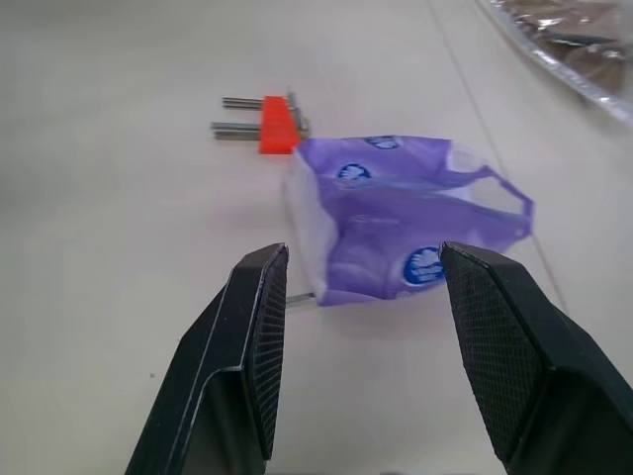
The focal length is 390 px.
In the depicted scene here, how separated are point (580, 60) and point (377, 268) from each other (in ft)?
1.112

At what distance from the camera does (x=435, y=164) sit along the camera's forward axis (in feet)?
0.771

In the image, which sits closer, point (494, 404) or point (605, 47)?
point (494, 404)

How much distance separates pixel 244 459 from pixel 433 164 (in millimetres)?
205

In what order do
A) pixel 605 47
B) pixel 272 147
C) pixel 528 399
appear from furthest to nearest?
pixel 605 47
pixel 272 147
pixel 528 399

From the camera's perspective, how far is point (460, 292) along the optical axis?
3.56 inches

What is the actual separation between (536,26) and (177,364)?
45.7cm

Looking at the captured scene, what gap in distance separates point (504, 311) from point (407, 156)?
0.179 meters

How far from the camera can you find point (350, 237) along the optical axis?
0.660 feet

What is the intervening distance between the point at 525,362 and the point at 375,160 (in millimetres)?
178

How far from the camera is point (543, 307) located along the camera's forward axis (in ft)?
0.221

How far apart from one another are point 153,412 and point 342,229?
0.499ft

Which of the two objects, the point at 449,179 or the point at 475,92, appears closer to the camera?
the point at 449,179

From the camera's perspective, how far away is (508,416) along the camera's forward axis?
0.221 ft

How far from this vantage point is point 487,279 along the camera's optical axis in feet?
0.249

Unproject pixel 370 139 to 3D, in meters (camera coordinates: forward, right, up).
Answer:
(0.245, 0.036, 0.061)

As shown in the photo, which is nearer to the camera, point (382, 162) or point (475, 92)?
point (382, 162)

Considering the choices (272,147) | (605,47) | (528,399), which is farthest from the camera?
(605,47)

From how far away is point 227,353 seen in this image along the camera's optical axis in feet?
0.203

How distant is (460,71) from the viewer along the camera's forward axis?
381mm

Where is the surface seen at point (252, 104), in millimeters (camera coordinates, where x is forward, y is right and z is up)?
(292, -45, 99)

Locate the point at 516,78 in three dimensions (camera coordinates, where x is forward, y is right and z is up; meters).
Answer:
(0.398, 0.208, 0.161)

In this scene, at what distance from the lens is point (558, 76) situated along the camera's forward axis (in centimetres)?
37.8
